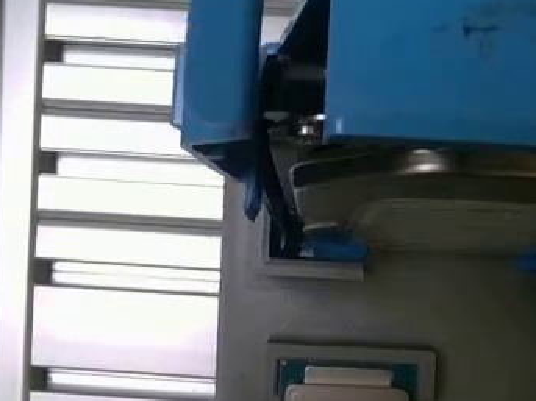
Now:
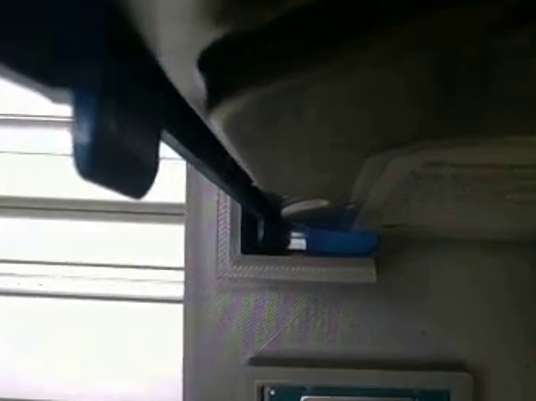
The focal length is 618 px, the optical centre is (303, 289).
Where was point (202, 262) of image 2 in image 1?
[235, 265]
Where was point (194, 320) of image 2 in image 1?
[227, 309]
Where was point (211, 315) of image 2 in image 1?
[240, 305]
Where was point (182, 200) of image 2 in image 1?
[220, 217]
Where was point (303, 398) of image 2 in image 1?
[307, 368]
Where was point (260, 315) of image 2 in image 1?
[276, 306]
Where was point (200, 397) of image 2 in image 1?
[230, 367]
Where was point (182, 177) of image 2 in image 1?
[220, 198]
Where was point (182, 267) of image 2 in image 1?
[217, 268]
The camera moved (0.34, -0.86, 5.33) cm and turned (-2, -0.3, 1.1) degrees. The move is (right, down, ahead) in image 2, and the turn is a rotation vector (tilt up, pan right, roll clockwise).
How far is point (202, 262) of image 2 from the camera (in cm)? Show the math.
Match in image 1: (235, 265)
Lens distortion: small
Corrected for the turn = (235, 265) rotated by (2, 0.3, -1.1) degrees = (237, 245)
Shift in x = 237 - 202 = 35 px
Pixels from centre = 237 - 303 = -66 px
Depth = (focal length * move right - pixels from centre * move ahead) / shift = (618 * 0.34 - (-66) * 5.33) / 35 = (210.12 - (-351.78)) / 35 = 561.9 / 35 = 16.1 cm
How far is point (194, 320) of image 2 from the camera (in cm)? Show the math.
Match in image 1: (227, 309)
Lens distortion: small
Corrected for the turn = (227, 309) rotated by (2, 0.3, -1.1) degrees = (231, 289)
Shift in x = 231 - 194 = 37 px
Pixels from centre = 231 - 303 = -72 px
Depth = (focal length * move right - pixels from centre * move ahead) / shift = (618 * 0.34 - (-72) * 5.33) / 37 = (210.12 - (-383.76)) / 37 = 593.88 / 37 = 16.1 cm
